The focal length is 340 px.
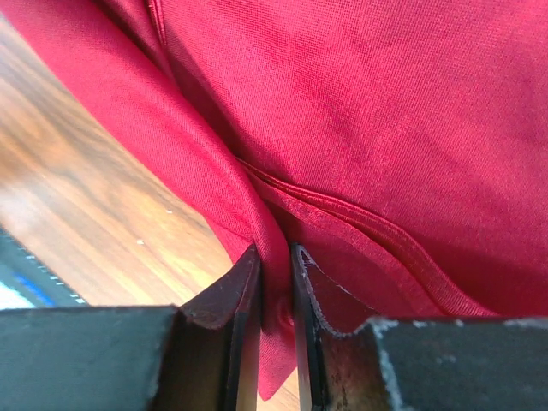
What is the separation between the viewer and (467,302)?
11.4 cm

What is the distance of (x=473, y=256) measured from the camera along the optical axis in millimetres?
110

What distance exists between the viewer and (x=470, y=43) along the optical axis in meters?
0.08

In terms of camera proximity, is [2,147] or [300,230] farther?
[2,147]

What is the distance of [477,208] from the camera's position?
103 millimetres

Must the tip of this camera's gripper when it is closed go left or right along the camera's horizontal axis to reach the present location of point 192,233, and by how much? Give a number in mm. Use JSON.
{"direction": "left", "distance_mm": 47}

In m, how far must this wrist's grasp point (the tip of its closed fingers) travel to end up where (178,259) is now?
0.08

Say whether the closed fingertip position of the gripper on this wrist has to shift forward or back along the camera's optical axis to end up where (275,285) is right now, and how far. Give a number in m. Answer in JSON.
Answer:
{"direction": "back", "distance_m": 0.024}

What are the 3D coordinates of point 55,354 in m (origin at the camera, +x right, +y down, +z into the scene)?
(-0.021, 0.014, 0.031)

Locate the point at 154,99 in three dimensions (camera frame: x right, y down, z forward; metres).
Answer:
(-0.048, -0.042, 0.126)

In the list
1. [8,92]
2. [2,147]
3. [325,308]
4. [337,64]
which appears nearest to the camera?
[325,308]

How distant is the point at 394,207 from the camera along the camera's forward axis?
0.11 meters

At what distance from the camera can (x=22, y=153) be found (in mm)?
226

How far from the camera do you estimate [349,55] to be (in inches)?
3.85

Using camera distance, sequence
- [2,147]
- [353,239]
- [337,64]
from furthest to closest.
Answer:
[2,147] → [353,239] → [337,64]

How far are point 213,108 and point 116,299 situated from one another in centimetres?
22.0

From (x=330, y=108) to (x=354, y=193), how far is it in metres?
0.03

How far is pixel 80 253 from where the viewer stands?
0.876 ft

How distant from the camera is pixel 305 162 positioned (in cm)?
12.0

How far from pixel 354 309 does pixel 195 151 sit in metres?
0.09

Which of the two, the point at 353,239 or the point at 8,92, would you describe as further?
the point at 8,92

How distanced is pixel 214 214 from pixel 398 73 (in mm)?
86

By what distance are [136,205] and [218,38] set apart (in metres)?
0.12

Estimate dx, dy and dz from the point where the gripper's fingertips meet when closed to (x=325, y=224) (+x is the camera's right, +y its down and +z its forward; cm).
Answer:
(1.8, -1.3, -2.4)

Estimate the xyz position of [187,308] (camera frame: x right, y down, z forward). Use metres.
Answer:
(-0.022, 0.023, 0.080)

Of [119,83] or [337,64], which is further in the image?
[119,83]

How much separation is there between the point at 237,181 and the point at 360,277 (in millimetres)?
60
